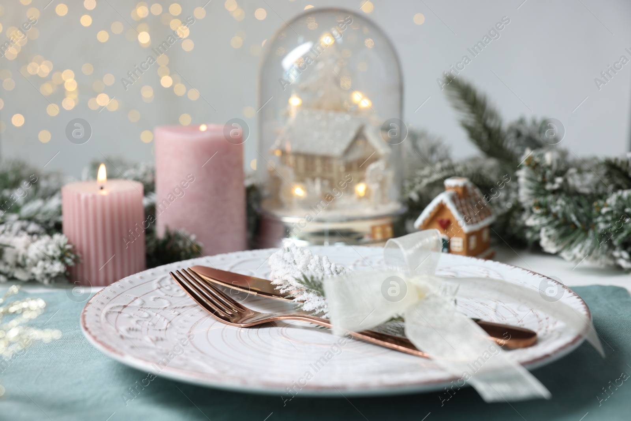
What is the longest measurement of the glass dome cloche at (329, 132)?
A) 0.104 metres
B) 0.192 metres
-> B)
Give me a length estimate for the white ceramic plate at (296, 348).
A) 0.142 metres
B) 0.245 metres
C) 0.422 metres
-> B)
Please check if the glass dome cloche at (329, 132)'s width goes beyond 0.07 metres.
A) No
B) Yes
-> B)
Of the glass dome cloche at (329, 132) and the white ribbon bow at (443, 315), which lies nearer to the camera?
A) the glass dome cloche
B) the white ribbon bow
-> B)
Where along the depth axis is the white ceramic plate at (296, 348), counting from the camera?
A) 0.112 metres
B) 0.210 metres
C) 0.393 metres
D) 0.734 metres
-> C)
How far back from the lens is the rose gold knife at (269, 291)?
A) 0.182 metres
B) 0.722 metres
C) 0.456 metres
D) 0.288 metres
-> C)
